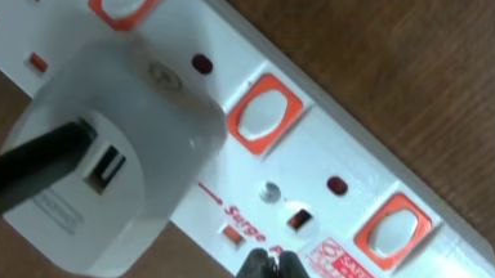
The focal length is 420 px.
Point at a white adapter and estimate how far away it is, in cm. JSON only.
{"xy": [96, 219], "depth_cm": 10.9}
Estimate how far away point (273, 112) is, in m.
0.127
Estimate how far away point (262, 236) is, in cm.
14.0
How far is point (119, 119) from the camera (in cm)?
9.8
